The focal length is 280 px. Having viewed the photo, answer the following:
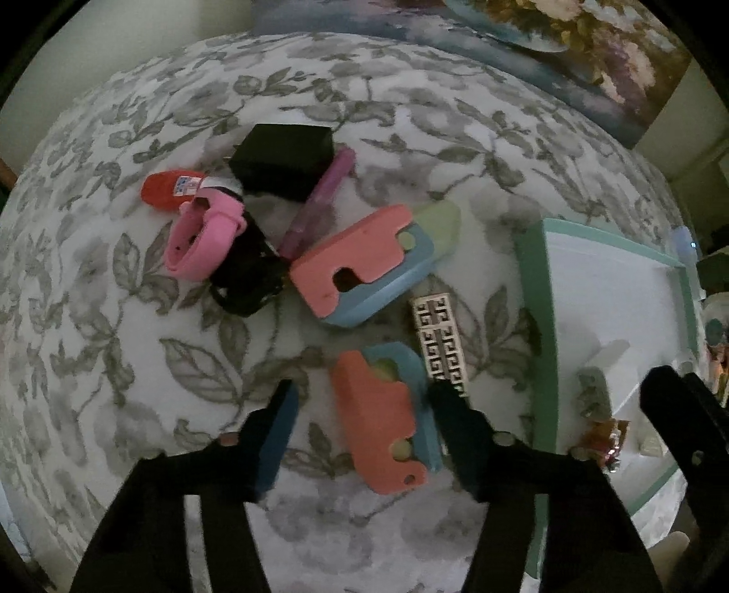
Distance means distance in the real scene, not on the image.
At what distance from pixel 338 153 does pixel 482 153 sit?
0.367ft

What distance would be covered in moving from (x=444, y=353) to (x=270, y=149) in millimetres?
141

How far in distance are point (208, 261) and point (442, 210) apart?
0.12 meters

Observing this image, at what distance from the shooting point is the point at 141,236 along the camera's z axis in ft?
0.46

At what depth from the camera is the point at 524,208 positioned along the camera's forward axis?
0.17m

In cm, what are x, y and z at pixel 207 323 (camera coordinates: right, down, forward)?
(-8.4, 0.5, 13.4)

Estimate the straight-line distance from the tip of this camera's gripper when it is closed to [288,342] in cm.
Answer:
4.3

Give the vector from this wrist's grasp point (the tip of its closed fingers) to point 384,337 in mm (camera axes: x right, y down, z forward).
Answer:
(11, -23, 10)

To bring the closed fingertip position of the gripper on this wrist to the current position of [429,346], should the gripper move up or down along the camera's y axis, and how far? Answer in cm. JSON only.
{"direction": "up", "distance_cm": 1.9}

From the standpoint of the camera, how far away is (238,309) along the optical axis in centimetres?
11.1

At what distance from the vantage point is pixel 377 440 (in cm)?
10.8

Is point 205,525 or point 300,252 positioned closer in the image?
point 205,525

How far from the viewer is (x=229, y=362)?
5.17 inches

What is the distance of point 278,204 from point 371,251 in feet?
0.22

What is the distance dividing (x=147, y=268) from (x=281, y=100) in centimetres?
16.4

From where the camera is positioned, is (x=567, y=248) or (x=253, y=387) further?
(x=567, y=248)

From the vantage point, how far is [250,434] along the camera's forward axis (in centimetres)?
8.1

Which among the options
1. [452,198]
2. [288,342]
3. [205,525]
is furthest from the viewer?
[452,198]

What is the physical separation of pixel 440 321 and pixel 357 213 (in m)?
0.08

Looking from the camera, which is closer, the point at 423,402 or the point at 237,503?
the point at 237,503

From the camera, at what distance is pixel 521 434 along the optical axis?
13.6 centimetres

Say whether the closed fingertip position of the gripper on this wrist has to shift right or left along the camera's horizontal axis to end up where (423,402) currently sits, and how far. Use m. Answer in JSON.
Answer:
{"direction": "right", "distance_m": 0.026}

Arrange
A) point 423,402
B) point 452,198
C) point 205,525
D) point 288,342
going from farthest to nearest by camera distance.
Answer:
point 452,198 → point 288,342 → point 423,402 → point 205,525

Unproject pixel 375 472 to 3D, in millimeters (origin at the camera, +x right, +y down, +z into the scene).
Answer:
(5, 67, 105)

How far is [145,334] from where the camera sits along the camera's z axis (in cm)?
12.9

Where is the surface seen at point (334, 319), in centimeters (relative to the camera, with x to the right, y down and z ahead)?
(-1.2, 0.3, 12.3)

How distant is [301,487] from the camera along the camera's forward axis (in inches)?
4.78
